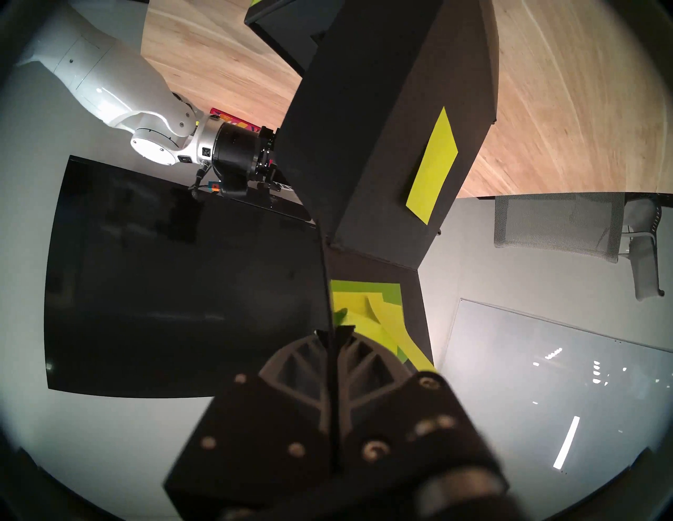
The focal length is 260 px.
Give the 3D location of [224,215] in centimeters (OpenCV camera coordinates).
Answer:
(-49.6, -18.9, 112.4)

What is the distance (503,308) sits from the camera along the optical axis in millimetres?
2273

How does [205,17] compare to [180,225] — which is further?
[180,225]

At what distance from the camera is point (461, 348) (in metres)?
2.515

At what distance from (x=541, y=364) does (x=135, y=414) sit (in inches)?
114.01

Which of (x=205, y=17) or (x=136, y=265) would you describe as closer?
(x=205, y=17)

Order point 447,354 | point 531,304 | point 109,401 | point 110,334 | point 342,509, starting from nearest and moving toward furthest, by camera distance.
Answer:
1. point 342,509
2. point 110,334
3. point 109,401
4. point 531,304
5. point 447,354

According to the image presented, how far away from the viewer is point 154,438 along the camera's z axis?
1.108 metres

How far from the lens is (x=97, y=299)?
857mm

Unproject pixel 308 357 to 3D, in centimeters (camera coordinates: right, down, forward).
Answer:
(-1.0, 3.9, 10.0)

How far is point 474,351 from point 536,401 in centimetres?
72.0

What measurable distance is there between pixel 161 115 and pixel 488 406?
2.993 metres

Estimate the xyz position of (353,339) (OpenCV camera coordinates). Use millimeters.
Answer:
(9, 36, 112)

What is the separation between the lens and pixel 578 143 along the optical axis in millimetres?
443

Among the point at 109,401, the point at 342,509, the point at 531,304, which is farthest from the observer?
the point at 531,304

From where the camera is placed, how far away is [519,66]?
32.7cm

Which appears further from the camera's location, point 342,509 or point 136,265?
point 136,265

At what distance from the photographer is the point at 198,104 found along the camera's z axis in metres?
0.701

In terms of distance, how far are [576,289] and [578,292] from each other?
0.103 feet

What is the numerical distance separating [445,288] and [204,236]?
2.225 metres

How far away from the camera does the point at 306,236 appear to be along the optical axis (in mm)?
1378

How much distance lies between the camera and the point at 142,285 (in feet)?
3.142

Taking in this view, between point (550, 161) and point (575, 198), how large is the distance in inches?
11.99
